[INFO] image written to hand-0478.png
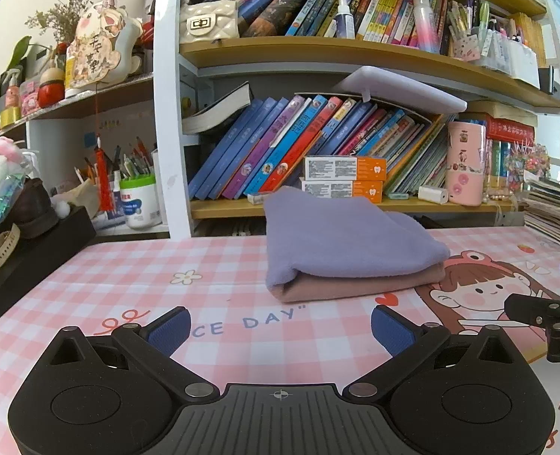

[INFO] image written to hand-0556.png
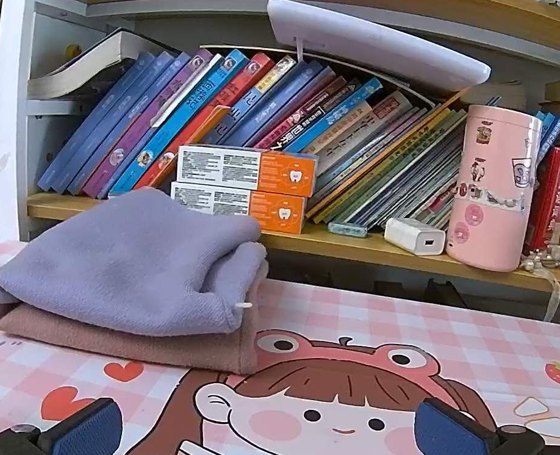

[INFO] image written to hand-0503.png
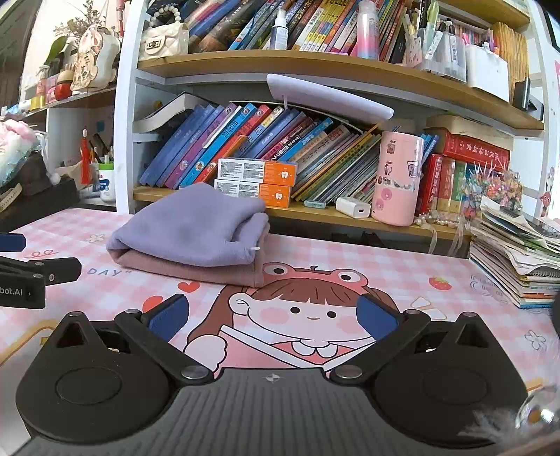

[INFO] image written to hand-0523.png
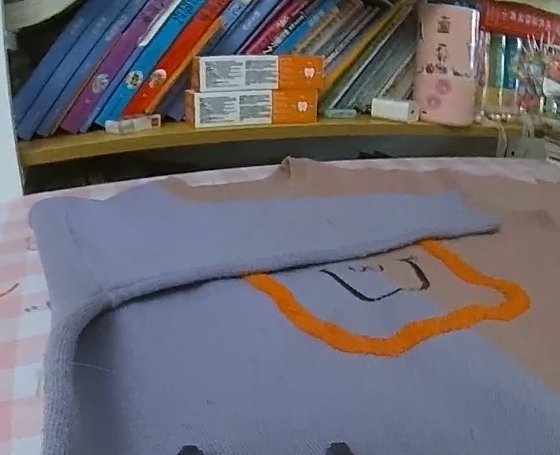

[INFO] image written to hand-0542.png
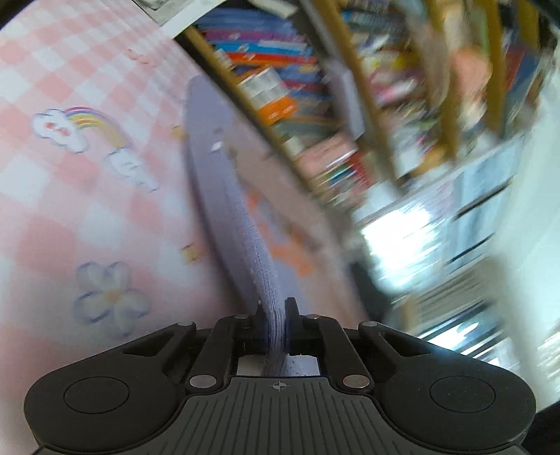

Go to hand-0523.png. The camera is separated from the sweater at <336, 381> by 202 mm.
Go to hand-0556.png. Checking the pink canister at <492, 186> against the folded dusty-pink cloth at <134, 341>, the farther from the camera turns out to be the pink canister.
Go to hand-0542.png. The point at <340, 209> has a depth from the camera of 889 mm.
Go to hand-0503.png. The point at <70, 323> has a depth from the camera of 65 mm.
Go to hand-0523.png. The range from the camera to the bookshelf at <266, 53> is 628 mm.
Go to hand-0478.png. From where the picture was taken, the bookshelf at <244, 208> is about 477 mm away.
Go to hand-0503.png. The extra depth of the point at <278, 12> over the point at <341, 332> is 168 mm.
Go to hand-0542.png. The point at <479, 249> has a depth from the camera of 2604 mm.
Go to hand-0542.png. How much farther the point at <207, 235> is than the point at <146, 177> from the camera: 41 mm.
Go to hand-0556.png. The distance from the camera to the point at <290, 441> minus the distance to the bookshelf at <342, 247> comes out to -252 mm.
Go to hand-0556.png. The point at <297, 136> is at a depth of 516 mm.
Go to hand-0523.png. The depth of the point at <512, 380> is 195 mm.
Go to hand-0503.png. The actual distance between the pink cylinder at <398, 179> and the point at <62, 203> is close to 773 mm.
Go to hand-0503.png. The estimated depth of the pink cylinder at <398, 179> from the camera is 411 mm.
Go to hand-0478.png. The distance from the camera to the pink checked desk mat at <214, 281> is 318 mm.
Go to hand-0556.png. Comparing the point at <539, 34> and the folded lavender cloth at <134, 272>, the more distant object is the point at <539, 34>.
